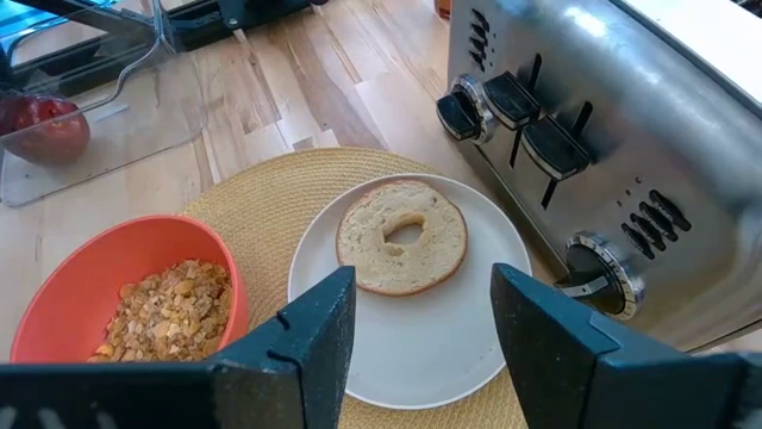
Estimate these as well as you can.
> what's the forward distance to the small white plate at pixel (426, 355) from the fingertips along the gripper's axis
Use centimetres.
13.0 centimeters.
> Shift the hand to face the small white plate at pixel (426, 355): how much over and up or down (centimetres)?
1.6 centimeters right and 13.7 centimeters down.
